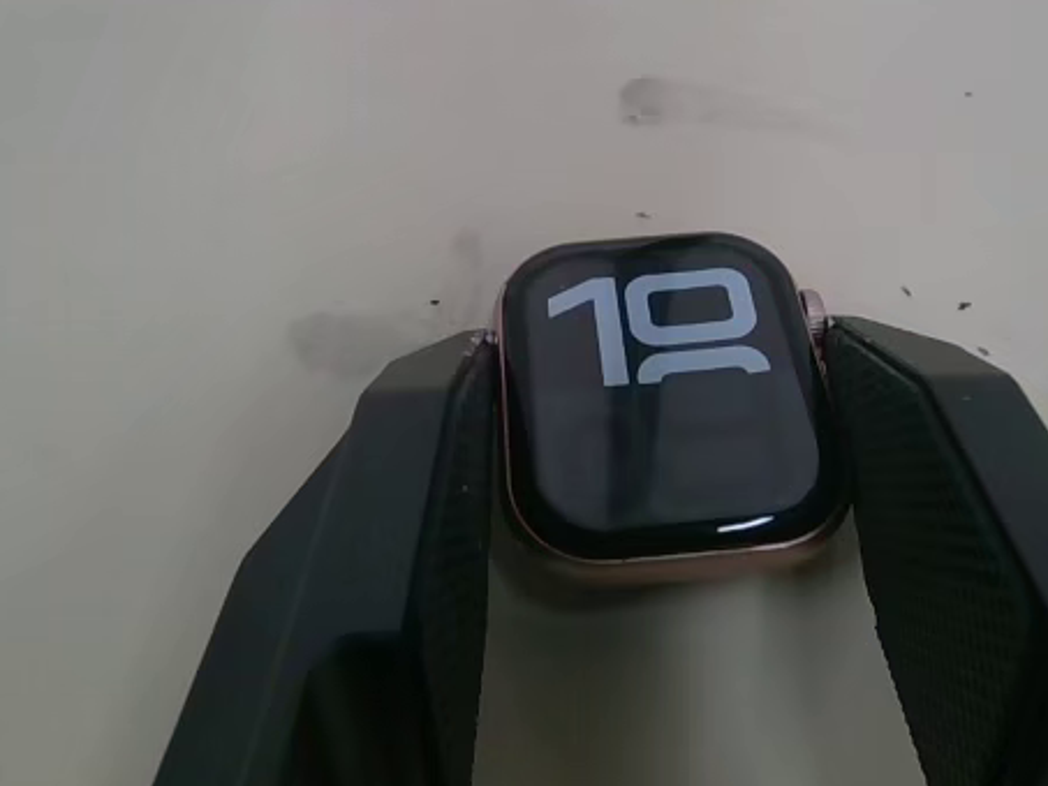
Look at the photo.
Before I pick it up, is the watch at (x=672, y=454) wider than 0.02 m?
Yep
